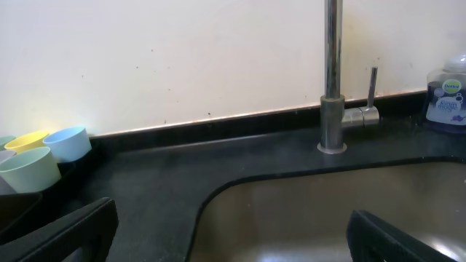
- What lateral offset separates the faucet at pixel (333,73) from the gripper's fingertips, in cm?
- 14.4 cm right
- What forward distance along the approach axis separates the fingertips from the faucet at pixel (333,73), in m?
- About 0.285 m
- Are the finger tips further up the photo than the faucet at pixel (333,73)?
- No
